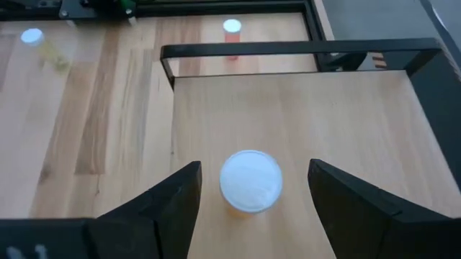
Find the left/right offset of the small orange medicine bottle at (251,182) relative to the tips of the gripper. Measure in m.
0.003m to the left, roughly.
